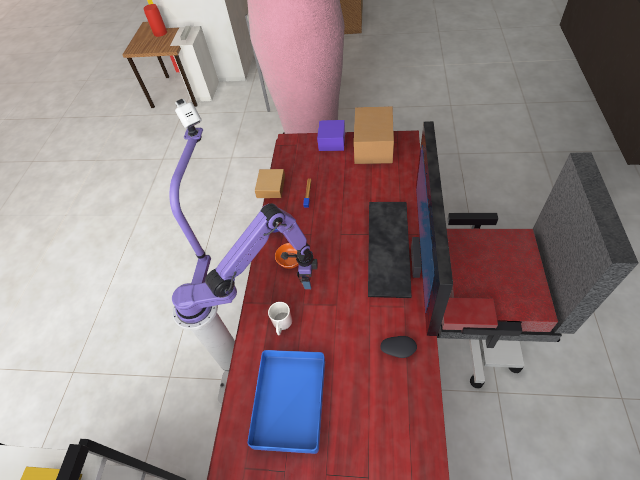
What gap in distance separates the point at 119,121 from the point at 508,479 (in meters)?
4.021

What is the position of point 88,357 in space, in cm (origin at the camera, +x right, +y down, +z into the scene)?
(-139.2, 70.6, 257.3)

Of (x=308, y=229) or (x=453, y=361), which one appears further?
(x=453, y=361)

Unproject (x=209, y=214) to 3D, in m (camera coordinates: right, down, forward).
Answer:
(-0.816, -0.188, 3.162)

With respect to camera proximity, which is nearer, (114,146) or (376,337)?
(376,337)

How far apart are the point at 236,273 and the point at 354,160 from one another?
1075 millimetres

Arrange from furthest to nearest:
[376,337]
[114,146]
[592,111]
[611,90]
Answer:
[114,146], [592,111], [611,90], [376,337]

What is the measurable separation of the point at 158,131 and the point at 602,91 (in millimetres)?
3496

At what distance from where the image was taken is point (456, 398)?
87.92 inches

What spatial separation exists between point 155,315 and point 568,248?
2.301 m

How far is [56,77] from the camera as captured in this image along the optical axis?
452.0cm

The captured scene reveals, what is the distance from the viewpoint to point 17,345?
8.753ft

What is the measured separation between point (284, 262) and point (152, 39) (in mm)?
2830

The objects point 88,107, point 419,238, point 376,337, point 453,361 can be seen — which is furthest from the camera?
point 88,107

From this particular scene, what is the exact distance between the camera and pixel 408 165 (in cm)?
223.4

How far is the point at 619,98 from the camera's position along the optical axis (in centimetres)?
275.7

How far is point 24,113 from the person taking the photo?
4.178 meters

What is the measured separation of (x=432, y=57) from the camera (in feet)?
13.372

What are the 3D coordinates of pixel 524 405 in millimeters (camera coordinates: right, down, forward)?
(1042, 844, 2182)

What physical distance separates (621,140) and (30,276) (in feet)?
13.275

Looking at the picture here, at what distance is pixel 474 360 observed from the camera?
225.1 centimetres

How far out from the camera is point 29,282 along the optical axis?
295.0 centimetres

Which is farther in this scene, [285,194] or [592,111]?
[592,111]
